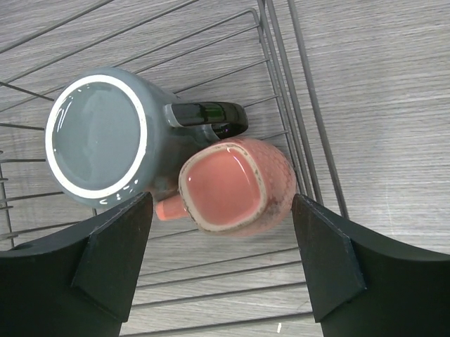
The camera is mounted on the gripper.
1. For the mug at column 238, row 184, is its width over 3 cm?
Yep
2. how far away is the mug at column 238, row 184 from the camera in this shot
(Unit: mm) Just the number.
131
